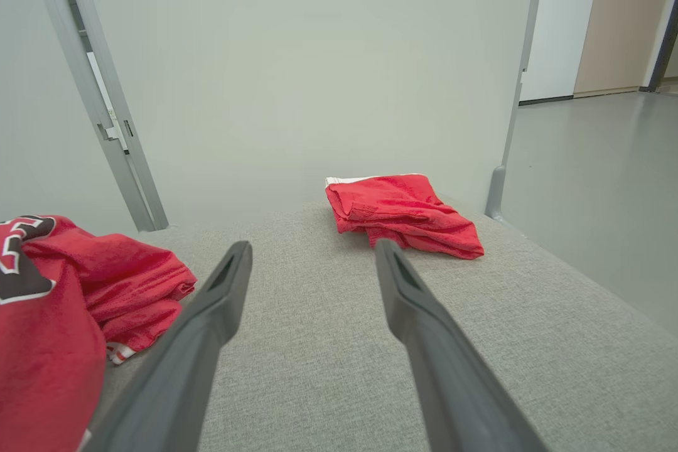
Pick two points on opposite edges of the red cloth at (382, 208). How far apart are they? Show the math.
Actual size: about 15.7 cm
Edges: (330, 202), (467, 219)
Apparent size = sqrt((467 - 330)^2 + (219 - 202)^2) = 138 px
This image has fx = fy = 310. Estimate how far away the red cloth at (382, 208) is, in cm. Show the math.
Depth = focal length * actual size / apparent size = 310 * 15.7 / 138 = 35.3 cm
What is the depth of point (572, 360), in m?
0.221
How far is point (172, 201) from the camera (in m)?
0.757
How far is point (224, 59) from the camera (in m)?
0.644
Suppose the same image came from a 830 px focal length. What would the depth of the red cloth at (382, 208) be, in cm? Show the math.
Depth = focal length * actual size / apparent size = 830 * 15.7 / 138 = 94.4 cm
